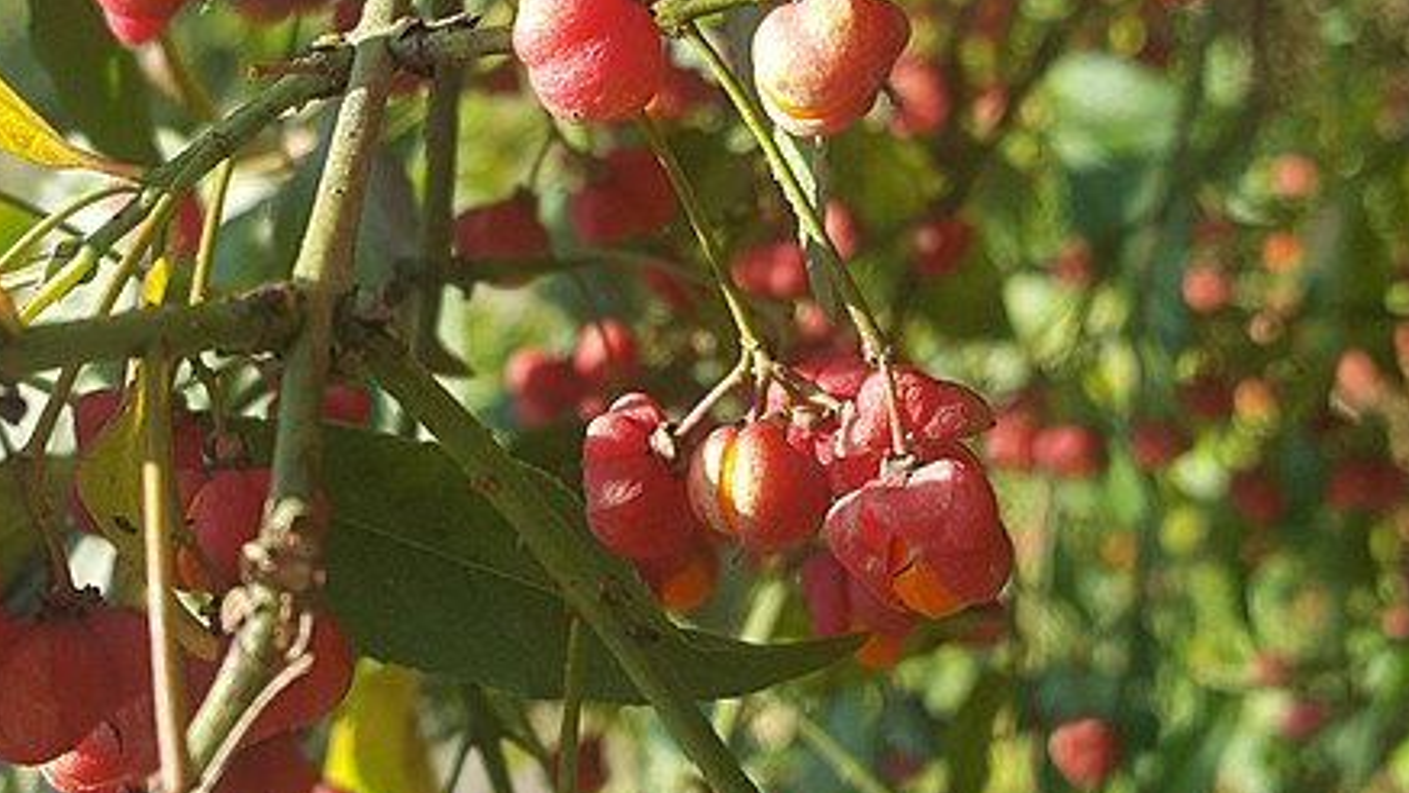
The green leaf at pixel (488,581) sits 26.5 centimetres from the camera.
In camera coordinates, the green stem at pixel (714,765) has a depth of 24.3 centimetres.
The estimated distance from the green leaf at pixel (488,581) to the green stem at pixel (714,765) is 2.9 centimetres.
